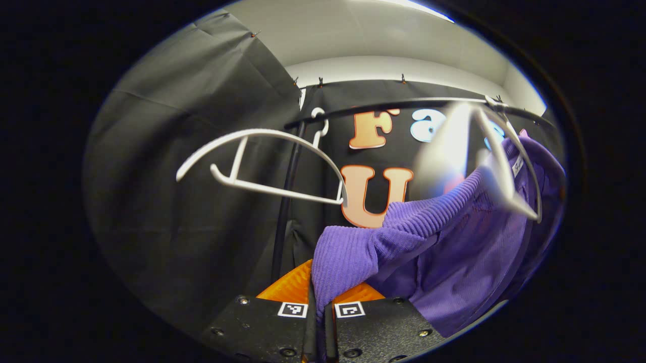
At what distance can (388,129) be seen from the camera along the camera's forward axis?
2.257 feet

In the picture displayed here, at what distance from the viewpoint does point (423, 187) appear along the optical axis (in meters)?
0.566

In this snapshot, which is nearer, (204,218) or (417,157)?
(204,218)

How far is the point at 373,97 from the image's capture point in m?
0.771

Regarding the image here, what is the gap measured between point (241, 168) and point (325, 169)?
1.331 ft

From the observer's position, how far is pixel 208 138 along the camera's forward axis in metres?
0.398

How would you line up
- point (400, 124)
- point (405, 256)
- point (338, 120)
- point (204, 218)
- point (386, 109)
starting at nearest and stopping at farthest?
point (405, 256), point (386, 109), point (204, 218), point (400, 124), point (338, 120)

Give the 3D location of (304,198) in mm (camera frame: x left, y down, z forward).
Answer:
(29, 25, 247)

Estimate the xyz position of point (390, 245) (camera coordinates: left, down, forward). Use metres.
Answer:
(-0.055, 0.057, 0.115)

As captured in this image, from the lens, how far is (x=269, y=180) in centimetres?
68.7

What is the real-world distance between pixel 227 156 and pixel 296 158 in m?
0.329

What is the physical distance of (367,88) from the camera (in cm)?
80.5

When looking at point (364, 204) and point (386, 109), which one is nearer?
point (386, 109)

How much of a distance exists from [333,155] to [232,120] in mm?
494

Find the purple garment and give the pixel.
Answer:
(454, 242)

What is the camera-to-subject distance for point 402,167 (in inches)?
24.52

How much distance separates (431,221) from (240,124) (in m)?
0.656

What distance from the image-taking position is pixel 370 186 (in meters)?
0.665
